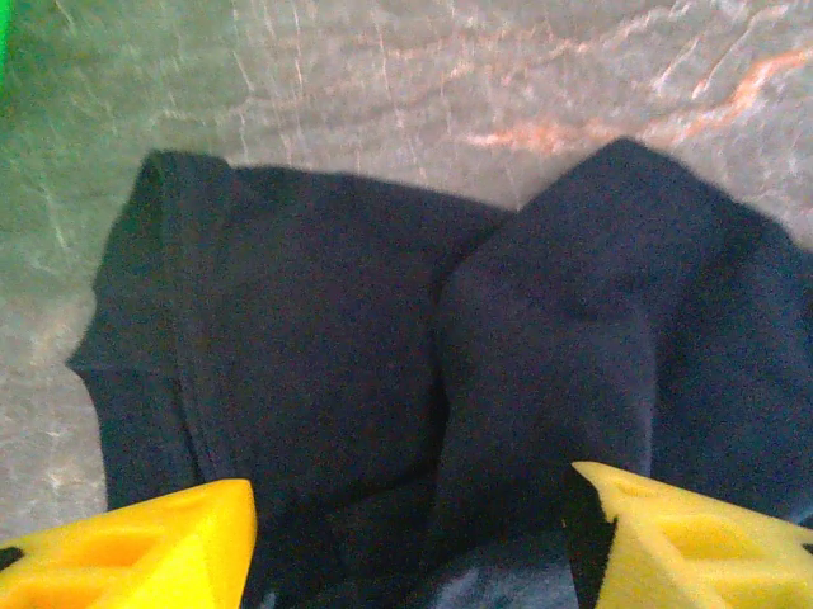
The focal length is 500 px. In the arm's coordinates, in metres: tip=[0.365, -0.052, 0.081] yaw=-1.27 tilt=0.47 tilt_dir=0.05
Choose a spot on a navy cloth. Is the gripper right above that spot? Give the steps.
Navy cloth: at (390, 354)
Going straight down, the gripper lands at: (385, 424)
Offset right in the image ≈ 0.001 m
Offset up in the image ≈ 0.021 m
Image right, in the arm's axes = (cos(yaw), sin(yaw)) = (cos(-1.27), sin(-1.27)) = (0.296, -0.955)
Image up, in the arm's axes = (-sin(yaw), cos(yaw)) = (0.955, 0.296)
Move = offset right × image right + offset up × image up = 0.001 × (0.296, -0.955) + 0.021 × (0.955, 0.296) = (0.020, 0.005) m
Goal = tip + move = (0.365, -0.052) + (0.020, 0.005) = (0.385, -0.047) m
Length of the move = √(0.020² + 0.005²) = 0.021 m
Lined up (within 0.02 m)? 0.021 ≥ 0.02, so no
